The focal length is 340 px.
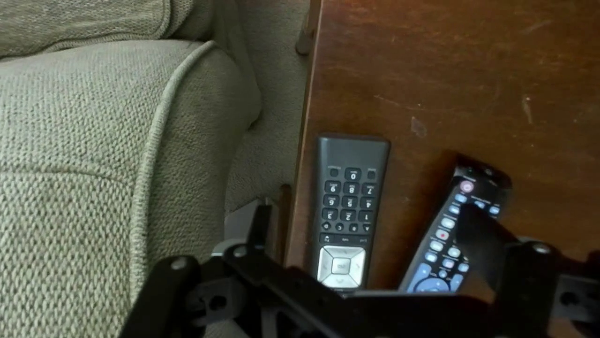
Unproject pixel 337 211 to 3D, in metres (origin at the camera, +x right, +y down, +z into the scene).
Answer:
(0.025, 0.028, 0.239)

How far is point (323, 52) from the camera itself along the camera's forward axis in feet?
0.78

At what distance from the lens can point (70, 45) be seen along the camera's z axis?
357mm

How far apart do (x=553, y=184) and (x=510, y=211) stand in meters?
0.04

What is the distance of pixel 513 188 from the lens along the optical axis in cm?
27.3

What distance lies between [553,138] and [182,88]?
0.29 meters

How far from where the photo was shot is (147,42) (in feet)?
1.10

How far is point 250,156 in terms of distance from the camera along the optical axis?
816 mm

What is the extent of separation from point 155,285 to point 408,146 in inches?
8.21

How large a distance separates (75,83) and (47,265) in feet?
0.43

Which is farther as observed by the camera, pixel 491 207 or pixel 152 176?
pixel 491 207

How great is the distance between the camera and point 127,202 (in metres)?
0.18

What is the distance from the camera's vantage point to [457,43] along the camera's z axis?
24.1 centimetres

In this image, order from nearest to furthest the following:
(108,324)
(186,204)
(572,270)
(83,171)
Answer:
(572,270) → (108,324) → (83,171) → (186,204)

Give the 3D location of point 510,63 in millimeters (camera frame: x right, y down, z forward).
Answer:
(150, -78, 247)

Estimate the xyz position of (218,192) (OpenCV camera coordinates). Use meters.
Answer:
(-0.068, 0.018, 0.281)

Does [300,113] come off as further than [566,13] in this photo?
Yes

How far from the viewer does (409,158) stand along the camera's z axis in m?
0.26

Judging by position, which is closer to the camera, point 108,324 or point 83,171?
point 108,324

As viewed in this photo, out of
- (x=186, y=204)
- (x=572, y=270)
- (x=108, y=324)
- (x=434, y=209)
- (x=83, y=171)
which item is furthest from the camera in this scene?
(x=434, y=209)

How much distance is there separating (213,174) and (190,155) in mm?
34

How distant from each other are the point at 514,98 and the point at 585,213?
4.72 inches

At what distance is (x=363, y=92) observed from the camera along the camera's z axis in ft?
0.81
